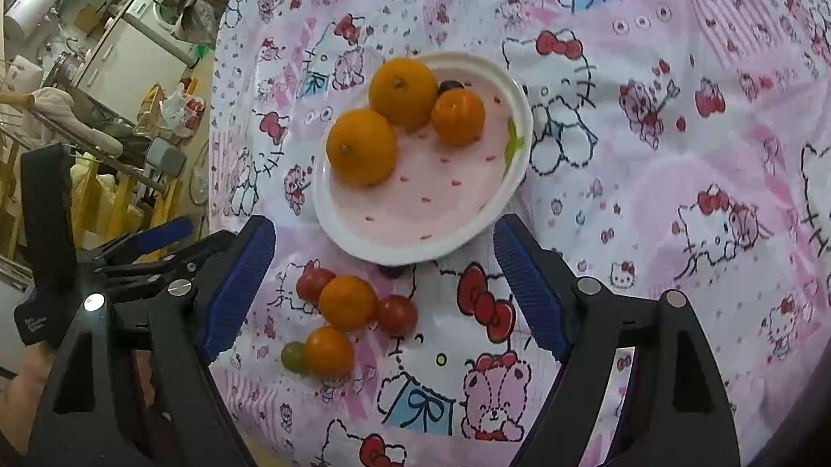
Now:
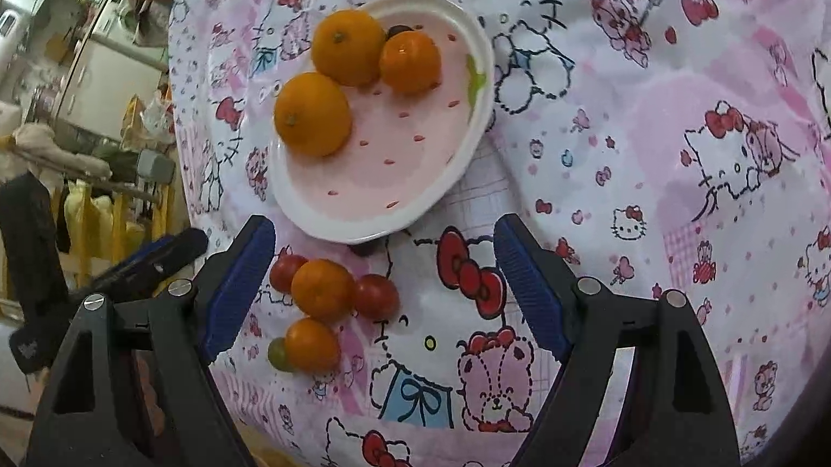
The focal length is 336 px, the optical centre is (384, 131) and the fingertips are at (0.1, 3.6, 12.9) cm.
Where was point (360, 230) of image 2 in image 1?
[392, 255]
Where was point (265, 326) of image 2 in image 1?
[282, 329]
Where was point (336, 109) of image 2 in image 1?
[388, 148]
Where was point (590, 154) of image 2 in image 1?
[599, 216]
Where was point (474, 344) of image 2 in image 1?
[481, 363]
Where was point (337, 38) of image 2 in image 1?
[396, 84]
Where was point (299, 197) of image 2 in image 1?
[339, 218]
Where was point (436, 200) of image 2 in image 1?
[466, 240]
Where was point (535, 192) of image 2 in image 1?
[551, 242]
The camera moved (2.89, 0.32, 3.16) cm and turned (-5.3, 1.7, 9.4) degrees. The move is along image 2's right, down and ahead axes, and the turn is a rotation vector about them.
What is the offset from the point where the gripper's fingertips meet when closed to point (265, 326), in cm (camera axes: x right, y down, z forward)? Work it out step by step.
Same point in image 1: (282, 329)
Lens distortion: too large to triangulate
Estimated depth ≈ 23.9 cm
Right of the camera ≈ -10.1 cm
Down from the camera ≈ 16.7 cm
Offset = (right, down, depth) - fingertips = (-10.1, 16.7, 23.9) - (0.1, 3.6, 12.9) = (-10.2, 13.1, 11.0) cm
Would the fingertips close on that exact spot? no
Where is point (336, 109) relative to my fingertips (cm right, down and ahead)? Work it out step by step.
Same point in image 1: (388, 148)
Lens distortion: small
Without the rotation = (388, 148) rotated by (5.3, -1.7, -9.4) degrees = (378, 117)
Disparity in x = 378 - 336 = 42 px
Pixels from centre = 378 - 384 = -6 px
Depth = (focal length × move right - pixels from centre × move ahead) / disparity = (336 × 2.89 - (-6) × 3.16) / 42 = (971.04 - (-18.96)) / 42 = 990 / 42 = 23.6 cm
Right of the camera = (x - centre x) × depth / focal length = (336 - 384) × 23.6 / 336 = -3.4 cm
Down from the camera = (y - centre y) × depth / focal length = (109 - 131) × 23.6 / 336 = -1.5 cm
Offset = (right, down, depth) - fingertips = (-3.4, -1.5, 23.6) - (0.1, 3.6, 12.9) = (-3.5, -5.1, 10.7) cm
Would the fingertips close on that exact spot? no
